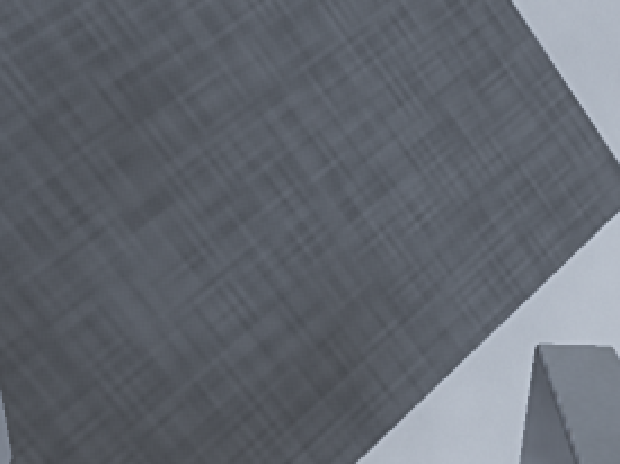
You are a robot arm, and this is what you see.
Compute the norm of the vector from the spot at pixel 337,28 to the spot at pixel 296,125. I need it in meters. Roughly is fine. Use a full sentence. Measured point to point, the spot at pixel 337,28 and the spot at pixel 296,125 are 0.03 m apart.
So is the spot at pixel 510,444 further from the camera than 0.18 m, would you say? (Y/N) Y
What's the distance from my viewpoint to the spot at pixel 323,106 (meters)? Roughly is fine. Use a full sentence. From the lens, the spot at pixel 323,106 is about 0.25 m away.
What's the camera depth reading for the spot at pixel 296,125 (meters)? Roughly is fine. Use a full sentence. In this image, the depth of the spot at pixel 296,125 is roughly 0.25 m.
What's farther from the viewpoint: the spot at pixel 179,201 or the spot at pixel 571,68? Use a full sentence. Of the spot at pixel 179,201 and the spot at pixel 571,68, the one with the larger depth is the spot at pixel 571,68.
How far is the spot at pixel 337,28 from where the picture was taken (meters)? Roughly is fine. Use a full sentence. The estimated depth of the spot at pixel 337,28 from the camera is 0.26 m.
